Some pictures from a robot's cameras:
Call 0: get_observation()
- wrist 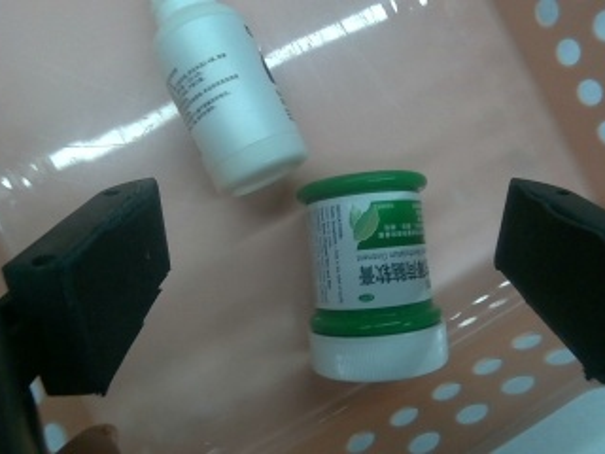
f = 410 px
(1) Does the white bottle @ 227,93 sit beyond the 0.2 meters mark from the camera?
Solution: Nope.
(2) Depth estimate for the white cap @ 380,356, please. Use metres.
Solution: Roughly 0.107 meters.
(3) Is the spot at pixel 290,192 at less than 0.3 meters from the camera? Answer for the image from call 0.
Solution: Yep.
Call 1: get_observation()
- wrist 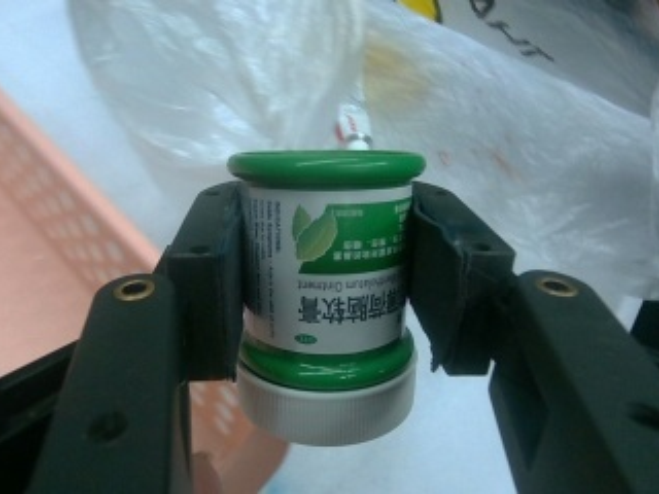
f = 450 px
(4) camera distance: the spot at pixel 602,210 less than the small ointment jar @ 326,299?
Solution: Nope.
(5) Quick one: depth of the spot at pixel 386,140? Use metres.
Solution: Roughly 0.320 meters.
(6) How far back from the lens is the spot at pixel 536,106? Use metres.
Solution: Roughly 0.389 meters.
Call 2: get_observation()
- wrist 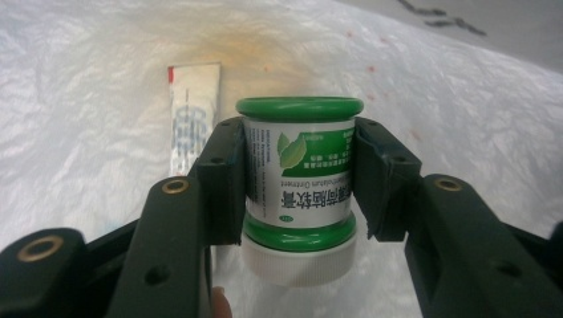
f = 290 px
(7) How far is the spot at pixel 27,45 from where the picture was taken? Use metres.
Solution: Roughly 0.185 meters.
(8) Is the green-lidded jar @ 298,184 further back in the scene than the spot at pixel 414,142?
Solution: Nope.
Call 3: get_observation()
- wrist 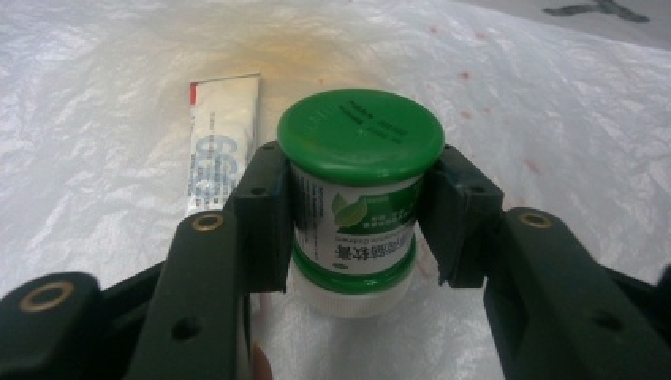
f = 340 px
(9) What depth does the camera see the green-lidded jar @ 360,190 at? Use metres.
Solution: Roughly 0.077 meters.
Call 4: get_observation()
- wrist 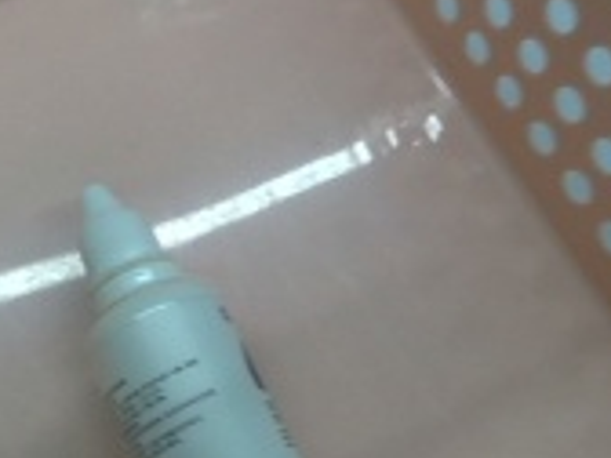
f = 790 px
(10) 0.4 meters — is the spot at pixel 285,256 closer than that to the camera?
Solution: Yep.
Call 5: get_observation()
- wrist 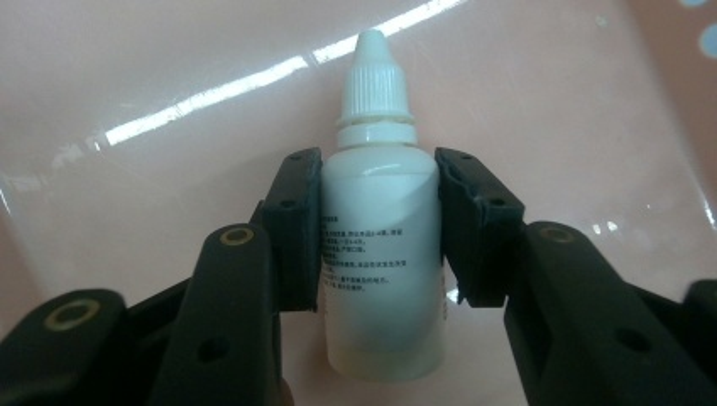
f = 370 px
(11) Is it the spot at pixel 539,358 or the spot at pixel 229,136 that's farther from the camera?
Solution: The spot at pixel 229,136.
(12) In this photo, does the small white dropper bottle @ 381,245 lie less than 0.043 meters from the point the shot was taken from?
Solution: Nope.
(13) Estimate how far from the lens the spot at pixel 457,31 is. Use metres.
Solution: Roughly 0.111 meters.
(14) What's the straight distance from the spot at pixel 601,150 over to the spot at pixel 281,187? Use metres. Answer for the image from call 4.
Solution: Roughly 0.078 meters.
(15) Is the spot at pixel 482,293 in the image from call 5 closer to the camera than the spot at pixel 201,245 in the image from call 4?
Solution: Yep.
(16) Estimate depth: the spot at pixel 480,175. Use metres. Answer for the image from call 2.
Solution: Roughly 0.159 meters.
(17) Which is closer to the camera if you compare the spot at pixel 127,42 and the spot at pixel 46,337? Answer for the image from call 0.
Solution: The spot at pixel 46,337.
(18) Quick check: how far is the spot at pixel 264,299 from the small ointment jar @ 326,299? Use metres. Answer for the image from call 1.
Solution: Roughly 0.012 meters.
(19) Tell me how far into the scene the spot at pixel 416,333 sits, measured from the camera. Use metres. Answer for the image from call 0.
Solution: Roughly 0.108 meters.
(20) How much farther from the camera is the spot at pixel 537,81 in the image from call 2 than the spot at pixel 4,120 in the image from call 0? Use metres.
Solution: 0.061 meters.
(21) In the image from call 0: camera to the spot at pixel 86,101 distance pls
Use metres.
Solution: Roughly 0.142 meters.
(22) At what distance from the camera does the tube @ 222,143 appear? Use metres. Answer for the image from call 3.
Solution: Roughly 0.134 meters.
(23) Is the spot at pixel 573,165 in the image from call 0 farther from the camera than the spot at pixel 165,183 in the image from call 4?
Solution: Nope.
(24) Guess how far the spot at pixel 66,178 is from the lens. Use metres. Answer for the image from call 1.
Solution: Roughly 0.144 meters.
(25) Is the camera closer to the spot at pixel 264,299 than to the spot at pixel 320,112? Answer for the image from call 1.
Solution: Yep.
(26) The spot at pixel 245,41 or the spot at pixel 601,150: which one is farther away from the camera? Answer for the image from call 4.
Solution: The spot at pixel 245,41.
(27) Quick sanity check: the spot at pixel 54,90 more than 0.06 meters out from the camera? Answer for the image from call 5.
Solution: Yep.
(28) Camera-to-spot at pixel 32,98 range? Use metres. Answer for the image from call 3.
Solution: Roughly 0.159 meters.
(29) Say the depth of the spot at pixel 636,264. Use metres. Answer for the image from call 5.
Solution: Roughly 0.114 meters.
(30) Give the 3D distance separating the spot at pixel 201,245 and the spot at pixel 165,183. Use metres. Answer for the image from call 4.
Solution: Roughly 0.019 meters.
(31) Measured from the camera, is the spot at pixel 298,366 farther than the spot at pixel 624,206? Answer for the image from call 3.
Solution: Nope.
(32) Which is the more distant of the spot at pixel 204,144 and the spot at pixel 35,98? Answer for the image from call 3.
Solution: The spot at pixel 35,98.
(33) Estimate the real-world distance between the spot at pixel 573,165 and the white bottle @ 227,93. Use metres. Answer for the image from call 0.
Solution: Roughly 0.128 meters.
